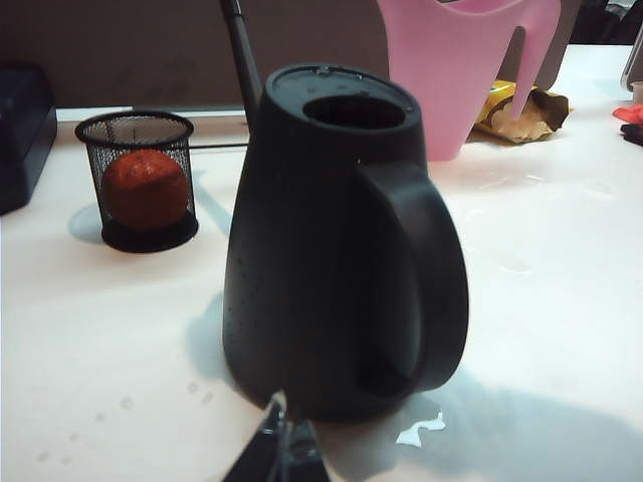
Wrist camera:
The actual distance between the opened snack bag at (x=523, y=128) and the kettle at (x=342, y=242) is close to 63.0 centimeters.
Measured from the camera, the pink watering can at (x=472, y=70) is 55.5 centimeters away.
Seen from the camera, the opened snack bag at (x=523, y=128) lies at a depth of 73.2 centimeters.
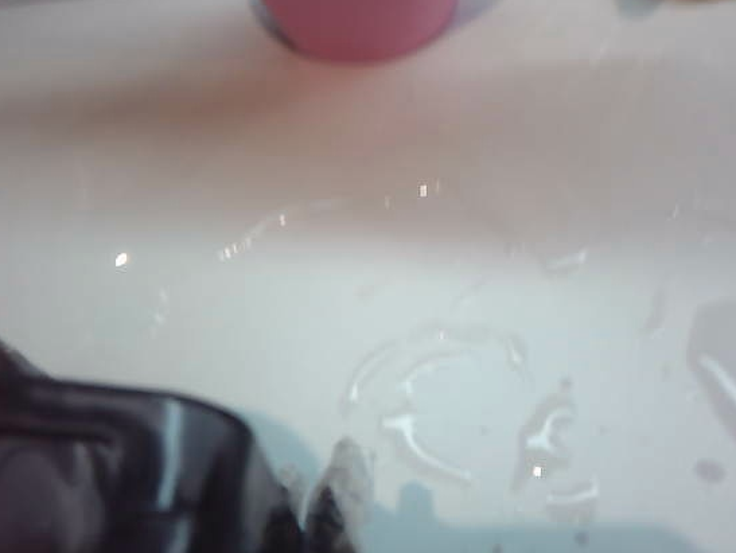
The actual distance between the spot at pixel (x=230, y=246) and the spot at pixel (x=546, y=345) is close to 11.7 centimeters.
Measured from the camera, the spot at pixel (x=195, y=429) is 18.0 centimeters away.
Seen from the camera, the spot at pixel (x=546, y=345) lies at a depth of 17.1 centimeters.
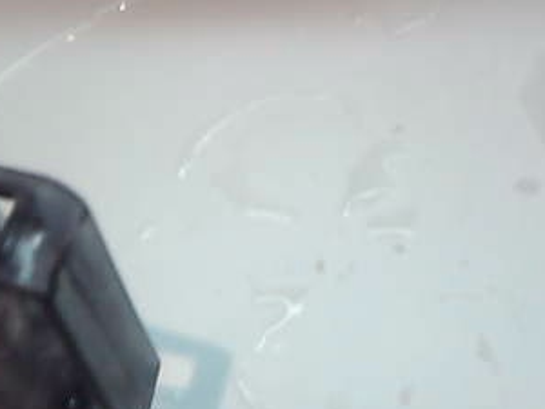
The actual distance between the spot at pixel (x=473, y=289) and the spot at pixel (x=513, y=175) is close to 3.4 centimeters.
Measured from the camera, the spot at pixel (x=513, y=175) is 20.7 centimeters away.
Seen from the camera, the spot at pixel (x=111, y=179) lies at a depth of 23.5 centimeters.
